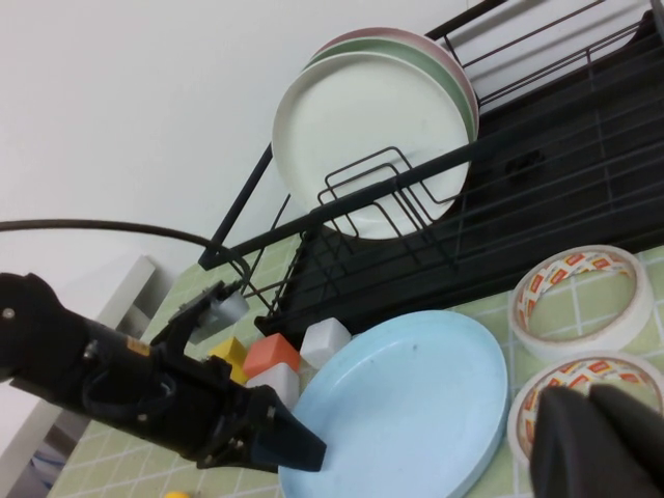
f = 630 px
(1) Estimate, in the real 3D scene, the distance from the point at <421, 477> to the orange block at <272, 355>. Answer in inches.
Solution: 7.7
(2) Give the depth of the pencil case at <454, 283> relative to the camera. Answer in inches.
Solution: can't see any pencil case
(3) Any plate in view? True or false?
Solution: true
